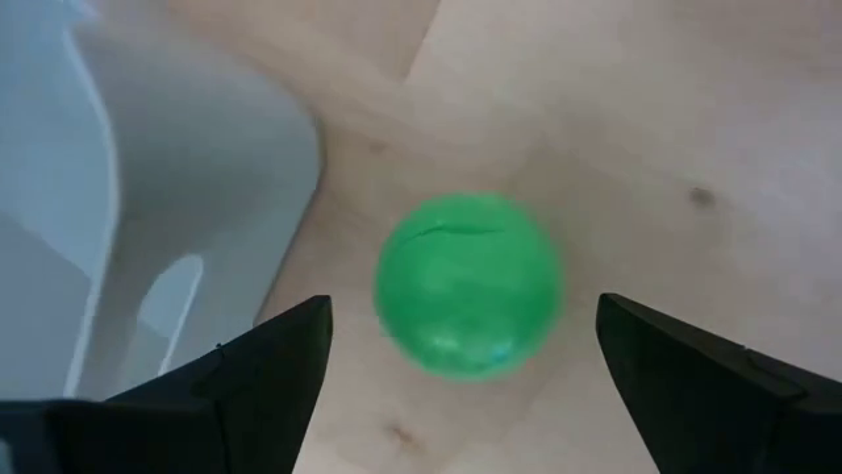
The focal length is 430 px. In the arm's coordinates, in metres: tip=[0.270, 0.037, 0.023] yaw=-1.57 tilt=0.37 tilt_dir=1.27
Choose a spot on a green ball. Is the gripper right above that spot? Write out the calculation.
Green ball: pixel (469, 269)
Spot straight below the gripper: (464, 312)
Offset right in the picture ≈ 0.002 m
Offset up in the picture ≈ 0.013 m
Picture right, in the arm's axes = (cos(yaw), sin(yaw)) = (cos(-1.57), sin(-1.57)) = (0.001, -1.000)
Picture up, in the arm's axes = (-sin(yaw), cos(yaw)) = (1.000, 0.001)
Move = offset right × picture right + offset up × picture up = 0.002 × (0.001, -1.000) + 0.013 × (1.000, 0.001) = (0.013, -0.002) m
New position = tip + move = (0.270, 0.037) + (0.013, -0.002) = (0.283, 0.035) m
Length of the move = √(0.013² + (-0.002)²) = 0.013 m
Lined up (within 0.02 m)? 0.013 < 0.02, so yes
